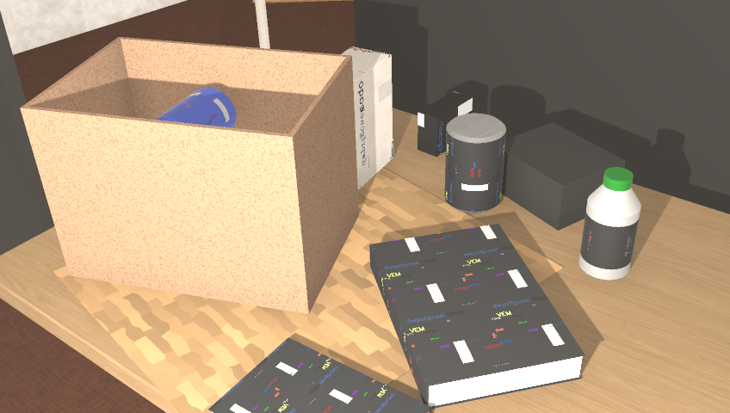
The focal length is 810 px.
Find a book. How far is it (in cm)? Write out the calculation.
Pixel: (472, 316)
Endpoints: (395, 327), (546, 297)
Span in pixels = √((546 - 395)² + (327 - 297)²) = 154 px
Actual span ≈ 16.3 cm
Depth = focal length × actual span / span in pixels = 810 × 16.3 / 154 = 85.7 cm
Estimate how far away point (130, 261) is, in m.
0.922
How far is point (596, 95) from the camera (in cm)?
120.3
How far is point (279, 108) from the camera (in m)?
0.990
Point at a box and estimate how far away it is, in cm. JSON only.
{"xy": [554, 173], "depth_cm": 100.1}
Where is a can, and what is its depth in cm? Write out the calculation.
Pixel: (474, 163)
Endpoints: (473, 213), (476, 114)
Span in pixels = √((476 - 473)² + (213 - 114)²) = 99 px
Actual span ≈ 12.5 cm
Depth = focal length × actual span / span in pixels = 810 × 12.5 / 99 = 102.3 cm
